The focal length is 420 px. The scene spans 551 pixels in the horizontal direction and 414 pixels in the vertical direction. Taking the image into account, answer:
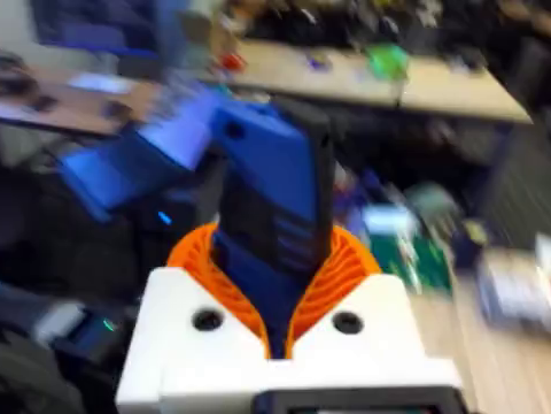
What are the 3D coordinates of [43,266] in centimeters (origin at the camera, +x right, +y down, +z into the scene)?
(-108.7, 27.7, 193.9)

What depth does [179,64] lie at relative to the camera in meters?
2.139

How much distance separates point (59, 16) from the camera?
5.763 feet

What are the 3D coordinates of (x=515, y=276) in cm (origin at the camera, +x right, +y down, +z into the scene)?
(44.4, 12.8, 79.1)

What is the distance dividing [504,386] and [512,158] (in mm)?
3079

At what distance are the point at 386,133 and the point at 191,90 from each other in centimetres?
140.7

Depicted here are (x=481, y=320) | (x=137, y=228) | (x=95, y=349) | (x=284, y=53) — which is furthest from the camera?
(x=284, y=53)

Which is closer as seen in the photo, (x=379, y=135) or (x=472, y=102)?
(x=472, y=102)

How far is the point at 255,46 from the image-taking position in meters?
2.768

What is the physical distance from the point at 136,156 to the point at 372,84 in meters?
1.492

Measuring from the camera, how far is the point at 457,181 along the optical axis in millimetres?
2116

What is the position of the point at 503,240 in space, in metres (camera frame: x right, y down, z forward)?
(1.247, 0.185, 2.339)

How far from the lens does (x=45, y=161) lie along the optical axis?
2699mm

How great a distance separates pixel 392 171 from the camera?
2219 mm

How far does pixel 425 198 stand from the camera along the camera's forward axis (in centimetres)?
113.9

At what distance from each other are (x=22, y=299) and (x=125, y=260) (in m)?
1.631

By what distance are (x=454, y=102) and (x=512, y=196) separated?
1059mm

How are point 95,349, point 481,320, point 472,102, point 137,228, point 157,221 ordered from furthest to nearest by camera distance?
point 472,102 > point 157,221 > point 137,228 > point 481,320 > point 95,349

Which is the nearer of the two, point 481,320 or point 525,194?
point 481,320

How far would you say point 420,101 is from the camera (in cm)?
203.5

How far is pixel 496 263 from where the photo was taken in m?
0.833

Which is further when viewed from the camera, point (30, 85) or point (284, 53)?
point (284, 53)

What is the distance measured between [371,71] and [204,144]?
1629mm
